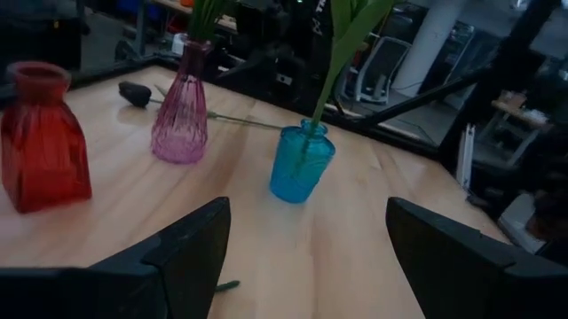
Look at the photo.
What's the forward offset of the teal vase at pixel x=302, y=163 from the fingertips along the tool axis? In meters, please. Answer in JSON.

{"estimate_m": 0.217}

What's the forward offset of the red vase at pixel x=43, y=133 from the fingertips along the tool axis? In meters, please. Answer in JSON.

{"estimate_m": 0.115}

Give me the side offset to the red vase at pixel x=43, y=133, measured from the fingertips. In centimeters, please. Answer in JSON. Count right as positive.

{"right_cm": -19.6}

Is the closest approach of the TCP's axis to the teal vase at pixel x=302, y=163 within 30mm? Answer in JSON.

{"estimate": false}

